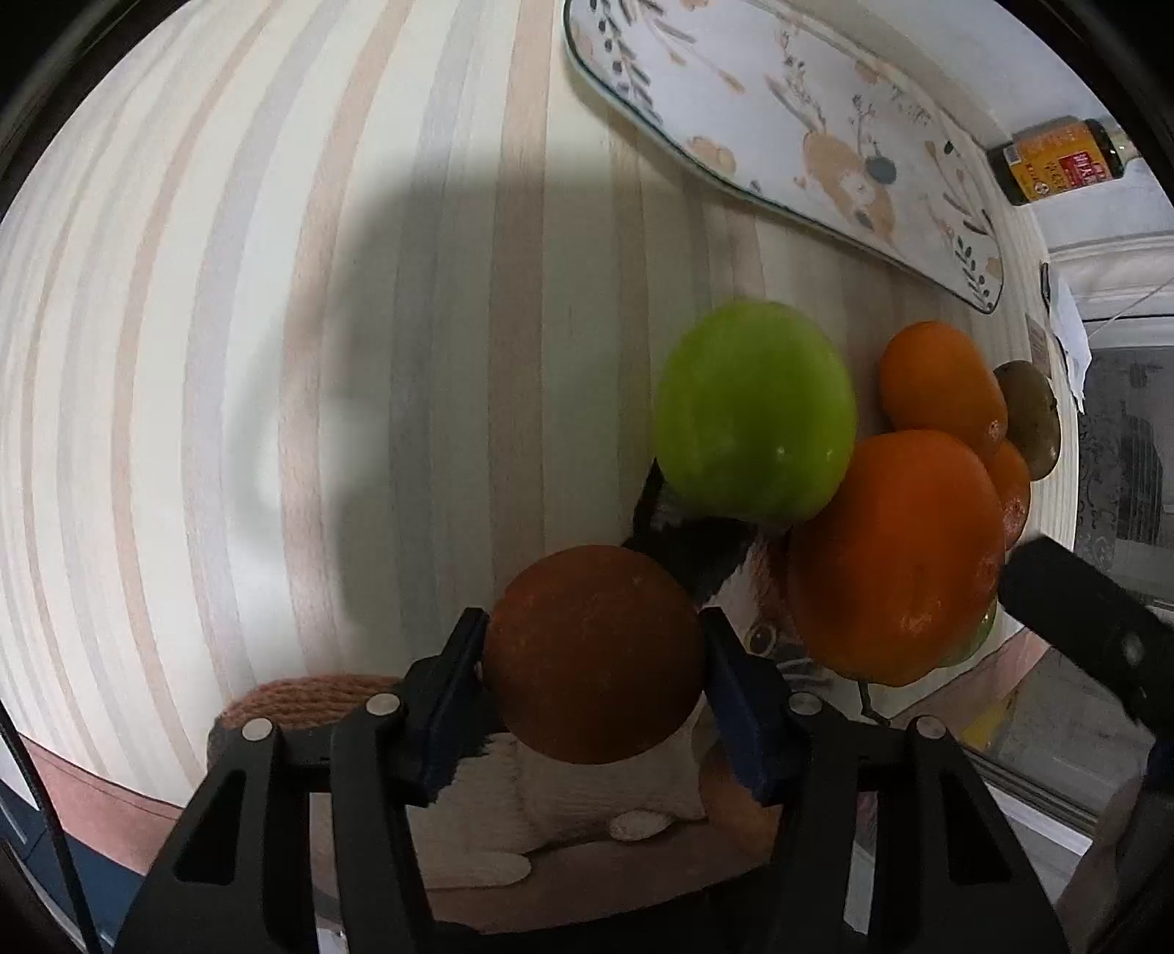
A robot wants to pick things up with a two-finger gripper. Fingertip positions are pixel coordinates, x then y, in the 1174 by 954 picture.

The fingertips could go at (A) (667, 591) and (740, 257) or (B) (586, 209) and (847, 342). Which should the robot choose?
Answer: A

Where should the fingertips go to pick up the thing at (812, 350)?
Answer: [[690, 280], [741, 563]]

